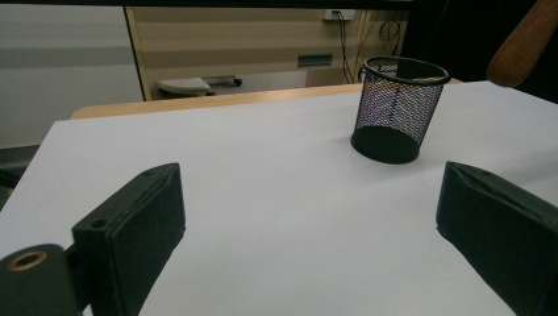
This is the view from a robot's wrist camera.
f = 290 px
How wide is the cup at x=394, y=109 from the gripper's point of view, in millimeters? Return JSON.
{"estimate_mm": 74}

